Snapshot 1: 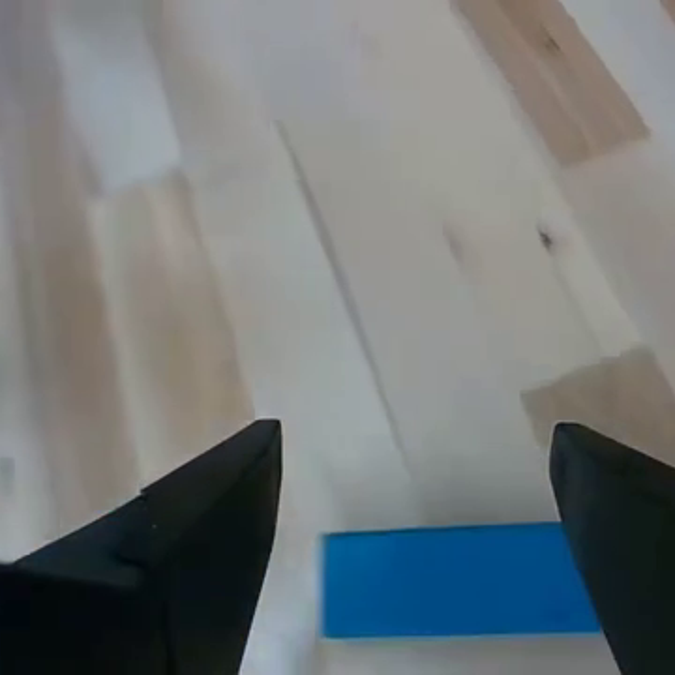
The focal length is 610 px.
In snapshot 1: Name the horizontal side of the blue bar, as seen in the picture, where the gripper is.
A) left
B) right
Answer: A) left
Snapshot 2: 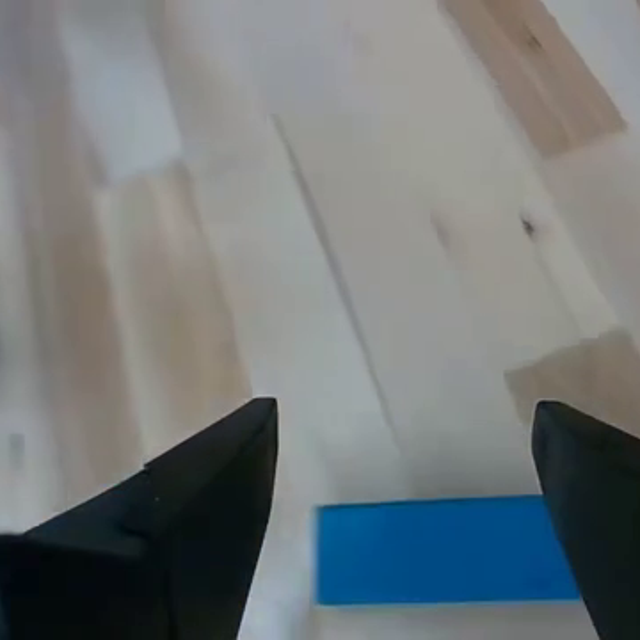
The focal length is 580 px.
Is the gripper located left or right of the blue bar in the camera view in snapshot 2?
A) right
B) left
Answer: B) left
